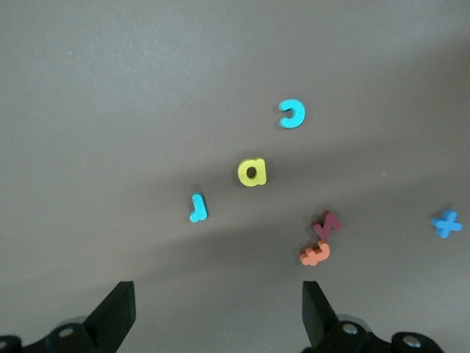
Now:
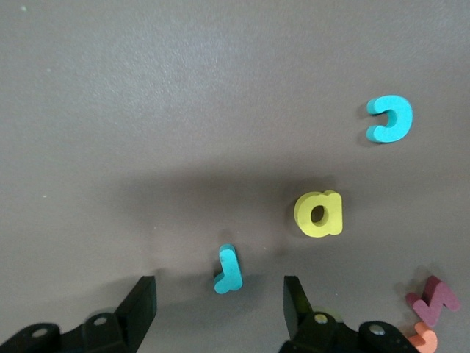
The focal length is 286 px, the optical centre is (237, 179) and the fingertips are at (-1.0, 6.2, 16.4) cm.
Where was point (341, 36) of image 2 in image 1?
[261, 61]
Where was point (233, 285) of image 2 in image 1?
[201, 216]
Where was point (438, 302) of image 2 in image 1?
[329, 225]
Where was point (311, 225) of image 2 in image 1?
[247, 178]
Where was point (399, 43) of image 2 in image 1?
[295, 65]
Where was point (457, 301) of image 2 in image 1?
[340, 225]
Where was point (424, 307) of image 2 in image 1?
[320, 228]
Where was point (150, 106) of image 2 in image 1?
[146, 109]
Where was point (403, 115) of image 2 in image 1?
[299, 111]
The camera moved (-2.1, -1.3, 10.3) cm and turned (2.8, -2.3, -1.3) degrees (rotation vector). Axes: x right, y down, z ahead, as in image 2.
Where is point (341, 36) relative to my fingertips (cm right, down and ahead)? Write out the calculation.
Match in image 1: (261, 61)
Lens distortion: small
Without the rotation = (261, 61) rotated by (-2.8, 2.3, 1.3) degrees = (275, 77)
Disparity in x = 275 - 341 = -66 px
Pixels from centre = 275 - 237 = 38 px
Depth = (focal length × move right - pixels from centre × move ahead) / disparity = (286 × (-2.1) - 38 × 10.3) / (-66) = (-600.6 - 391.4) / (-66) = -992 / (-66) = 15.0 cm
Right of the camera ≈ 5.6 cm
Down from the camera ≈ -7.6 cm
From the fingertips = (right, down, depth) - fingertips = (5.6, -7.6, 15.0) - (-1.0, 6.2, 16.4) = (6.6, -13.8, -1.4) cm
Would closing now pinch that exact spot? no
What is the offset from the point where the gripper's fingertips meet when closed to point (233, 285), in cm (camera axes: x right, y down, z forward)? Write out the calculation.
Match in image 1: (201, 216)
Lens distortion: small
Without the rotation = (201, 216) rotated by (-2.8, 2.3, 1.3) degrees = (211, 229)
Disparity in y = 229 - 285 = -56 px
Pixels from centre = 229 - 179 = 50 px
Depth = (focal length × move down - pixels from centre × move ahead) / disparity = (286 × (-1.3) - 50 × 10.3) / (-56) = (-371.8 - 515) / (-56) = -886.8 / (-56) = 15.8 cm
Right of the camera = (x - centre x) × depth / focal length = (233 - 237) × 15.8 / 286 = -0.2 cm
Down from the camera = (y - centre y) × depth / focal length = (285 - 179) × 15.8 / 286 = 5.9 cm
From the fingertips = (right, down, depth) - fingertips = (-0.2, 5.9, 15.8) - (-1.0, 6.2, 16.4) = (0.8, -0.3, -0.6) cm
Would closing now pinch that exact spot? yes
